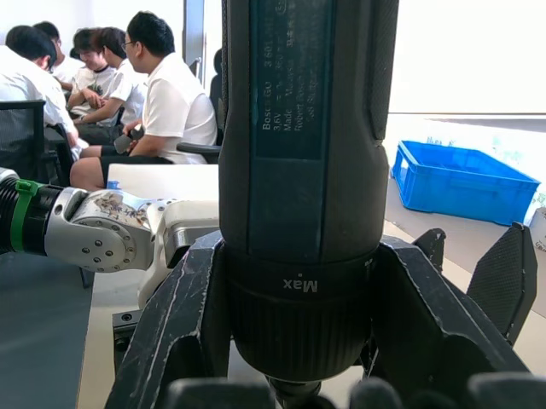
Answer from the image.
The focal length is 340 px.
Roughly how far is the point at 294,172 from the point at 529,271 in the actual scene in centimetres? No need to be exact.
The distance is about 12 cm.
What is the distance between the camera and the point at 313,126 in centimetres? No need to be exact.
About 6 cm from the camera.
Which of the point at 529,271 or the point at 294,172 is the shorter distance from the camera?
The point at 294,172 is in front.
